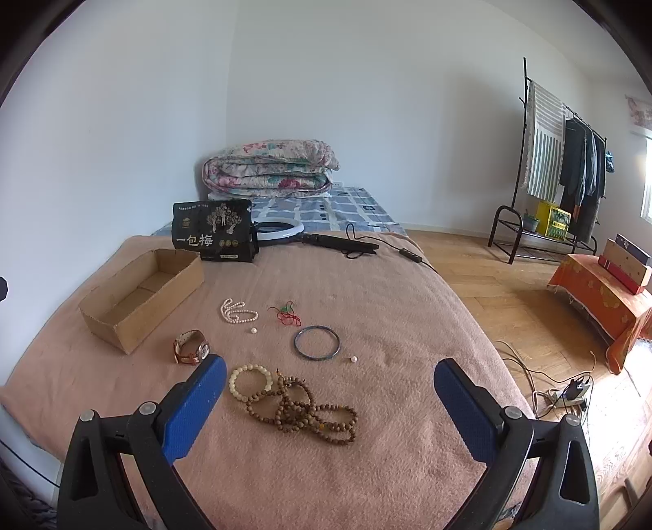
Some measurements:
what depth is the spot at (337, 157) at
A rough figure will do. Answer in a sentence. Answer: The distance from the camera to the spot at (337, 157) comes out to 64 inches.
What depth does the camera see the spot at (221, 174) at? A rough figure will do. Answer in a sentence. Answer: The spot at (221, 174) sits 47 inches from the camera.
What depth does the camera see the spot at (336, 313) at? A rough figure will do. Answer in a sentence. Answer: The depth of the spot at (336, 313) is 17 inches.
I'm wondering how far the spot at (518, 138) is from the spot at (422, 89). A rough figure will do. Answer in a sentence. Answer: As the crow flies, the spot at (422, 89) to the spot at (518, 138) is 41 inches.
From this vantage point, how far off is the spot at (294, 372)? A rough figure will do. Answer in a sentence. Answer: The distance from the camera to the spot at (294, 372) comes out to 13 inches.
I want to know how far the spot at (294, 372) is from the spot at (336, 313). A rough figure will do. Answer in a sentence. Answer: The distance from the spot at (294, 372) to the spot at (336, 313) is 6 inches.
